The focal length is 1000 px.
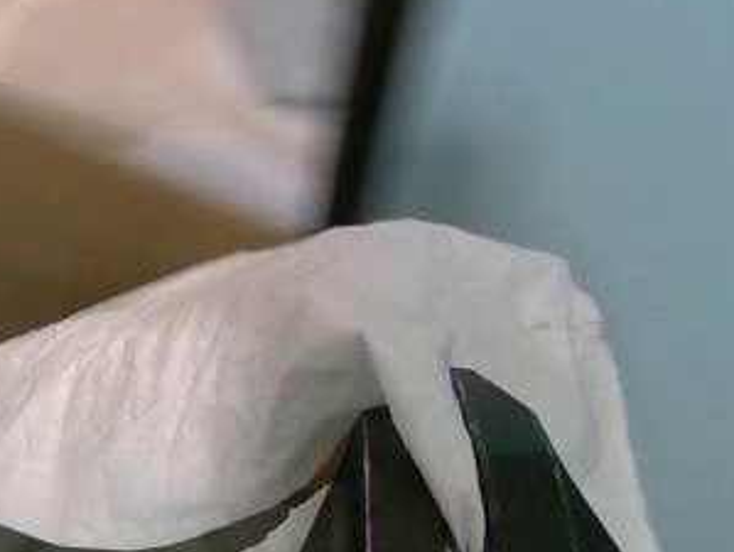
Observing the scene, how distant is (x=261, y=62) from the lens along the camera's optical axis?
0.762 metres

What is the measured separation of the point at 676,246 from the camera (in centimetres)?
33.8

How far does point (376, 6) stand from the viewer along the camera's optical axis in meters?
0.292

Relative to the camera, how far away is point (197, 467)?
116 millimetres

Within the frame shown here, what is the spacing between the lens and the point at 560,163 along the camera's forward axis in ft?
1.055

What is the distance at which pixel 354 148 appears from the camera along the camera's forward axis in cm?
35.5

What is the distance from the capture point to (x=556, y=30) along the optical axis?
275 mm

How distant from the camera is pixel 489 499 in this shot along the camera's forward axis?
77mm

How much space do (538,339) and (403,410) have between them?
4.9 centimetres

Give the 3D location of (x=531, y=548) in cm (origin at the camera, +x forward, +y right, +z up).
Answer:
(7.4, 1.2, -2.0)

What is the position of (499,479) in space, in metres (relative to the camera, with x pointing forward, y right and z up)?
(0.079, 0.010, -0.016)

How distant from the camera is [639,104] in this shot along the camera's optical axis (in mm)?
288

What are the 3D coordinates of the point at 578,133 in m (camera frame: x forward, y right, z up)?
(0.307, 0.065, 0.044)
